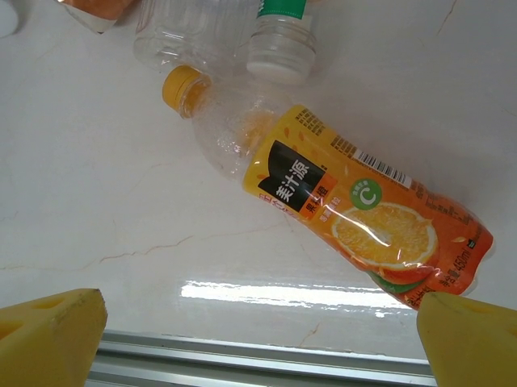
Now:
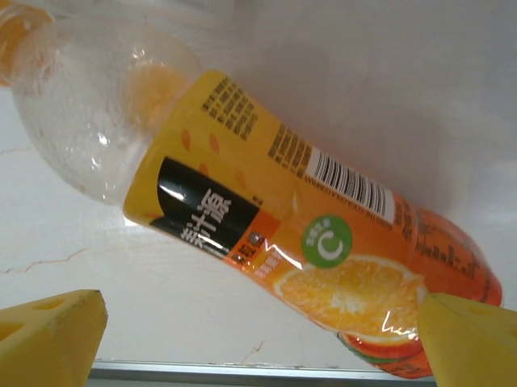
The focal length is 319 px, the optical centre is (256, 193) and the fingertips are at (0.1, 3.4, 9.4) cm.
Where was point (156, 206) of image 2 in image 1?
[266, 169]
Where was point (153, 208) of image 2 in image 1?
[263, 171]
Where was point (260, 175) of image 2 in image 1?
[326, 154]
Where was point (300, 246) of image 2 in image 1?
[349, 195]
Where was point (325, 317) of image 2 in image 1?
[365, 250]
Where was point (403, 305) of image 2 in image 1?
[417, 237]
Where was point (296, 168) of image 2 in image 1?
[347, 153]
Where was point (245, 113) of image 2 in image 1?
[318, 124]
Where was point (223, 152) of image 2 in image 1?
[305, 140]
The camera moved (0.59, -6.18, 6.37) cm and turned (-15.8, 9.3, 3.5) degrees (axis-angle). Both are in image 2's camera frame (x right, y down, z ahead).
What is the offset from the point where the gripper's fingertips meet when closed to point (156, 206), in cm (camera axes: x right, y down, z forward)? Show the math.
Same point in image 1: (266, 169)
Lens distortion: small
With the camera's turn undone = (266, 169) rotated by (15.8, -9.3, -3.5) degrees = (208, 76)
Parallax in y = 76 - 206 = -130 px
Pixels from centre = 76 - 193 = -117 px
Depth = (focal length * move down - pixels from centre * move ahead) / parallax = (319 * (-6.18) - (-117) * 6.37) / (-130) = (-1971.42 - (-745.29)) / (-130) = -1226.13 / (-130) = 9.4 cm
Right of the camera = (x - centre x) * depth / focal length = (156 - 256) * 9.4 / 319 = -2.9 cm
Down from the camera = (y - centre y) * depth / focal length = (206 - 193) * 9.4 / 319 = 0.4 cm
From the fingertips = (right, down, depth) - fingertips = (-2.9, 0.4, 9.4) - (0.1, 3.4, 9.4) = (-3.0, -3.0, 0.0) cm
Between the fingers? no
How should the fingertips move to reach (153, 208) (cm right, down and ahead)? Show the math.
Same point in image 1: (263, 171)
Lens distortion: small
With the camera's turn undone = (263, 171) rotated by (15.8, -9.3, -3.5) degrees = (205, 79)
Parallax in y = 79 - 208 = -129 px
Pixels from centre = 79 - 193 = -114 px
Depth = (focal length * move down - pixels from centre * move ahead) / parallax = (319 * (-6.18) - (-114) * 6.37) / (-129) = (-1971.42 - (-726.18)) / (-129) = -1245.24 / (-129) = 9.7 cm
Right of the camera = (x - centre x) * depth / focal length = (153 - 256) * 9.7 / 319 = -3.1 cm
Down from the camera = (y - centre y) * depth / focal length = (208 - 193) * 9.7 / 319 = 0.5 cm
From the fingertips = (right, down, depth) - fingertips = (-3.1, 0.5, 9.7) - (0.1, 3.4, 9.4) = (-3.2, -2.9, 0.3) cm
Between the fingers? no
